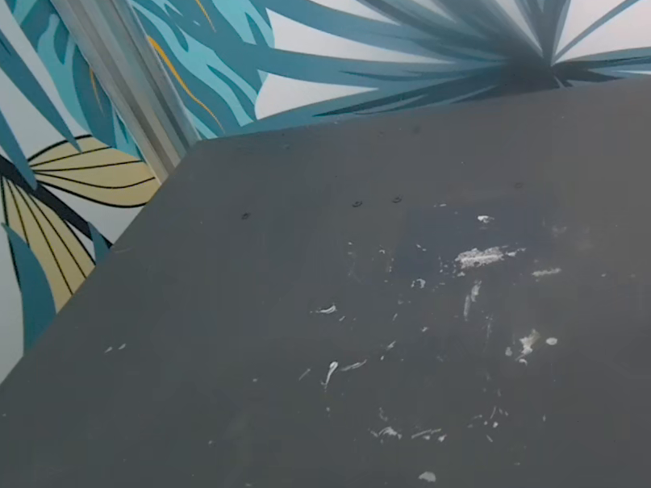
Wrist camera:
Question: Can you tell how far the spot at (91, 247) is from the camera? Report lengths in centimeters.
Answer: Close to 46.0 cm.

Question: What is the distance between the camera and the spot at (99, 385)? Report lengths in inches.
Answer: Maybe 10.9 in.

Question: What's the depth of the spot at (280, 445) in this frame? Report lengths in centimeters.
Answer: Close to 21.2 cm.

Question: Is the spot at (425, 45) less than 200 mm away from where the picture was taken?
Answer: No.

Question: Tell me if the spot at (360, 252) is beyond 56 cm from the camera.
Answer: No.

